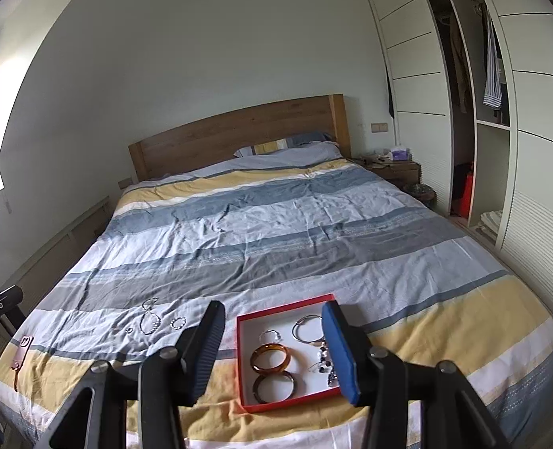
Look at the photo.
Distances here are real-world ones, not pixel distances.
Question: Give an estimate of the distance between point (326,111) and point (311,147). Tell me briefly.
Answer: Between point (326,111) and point (311,147), the distance is 0.42 m.

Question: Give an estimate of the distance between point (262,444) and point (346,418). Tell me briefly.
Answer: Between point (262,444) and point (346,418), the distance is 0.13 m.

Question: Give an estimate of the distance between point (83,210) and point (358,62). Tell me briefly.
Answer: Between point (83,210) and point (358,62), the distance is 2.71 m.

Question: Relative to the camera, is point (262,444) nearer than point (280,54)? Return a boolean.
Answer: true

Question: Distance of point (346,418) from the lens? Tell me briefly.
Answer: The camera is separated from point (346,418) by 0.27 m.

